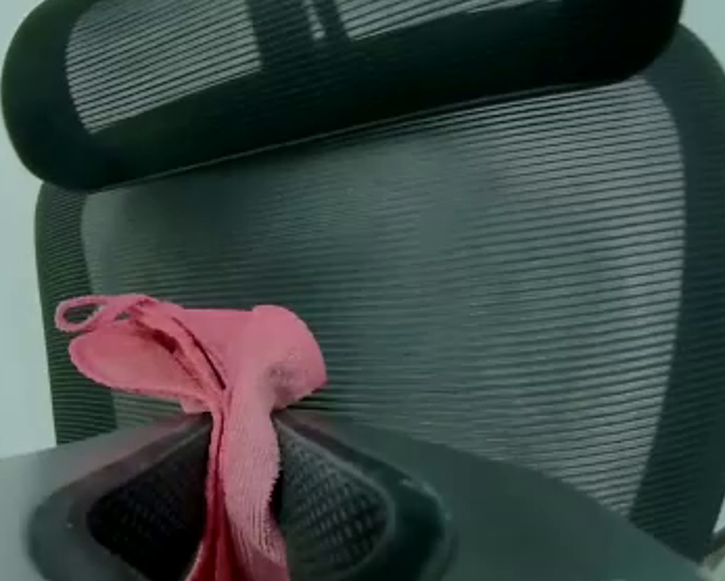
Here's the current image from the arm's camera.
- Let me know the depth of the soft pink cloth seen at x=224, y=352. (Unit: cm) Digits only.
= 9.6
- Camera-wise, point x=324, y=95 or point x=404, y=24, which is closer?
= point x=404, y=24
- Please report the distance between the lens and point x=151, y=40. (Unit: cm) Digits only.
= 11.6
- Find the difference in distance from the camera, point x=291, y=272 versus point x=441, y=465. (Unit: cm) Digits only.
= 10.3
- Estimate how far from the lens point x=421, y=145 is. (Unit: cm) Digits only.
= 15.6
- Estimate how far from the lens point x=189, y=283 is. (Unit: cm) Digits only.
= 18.3
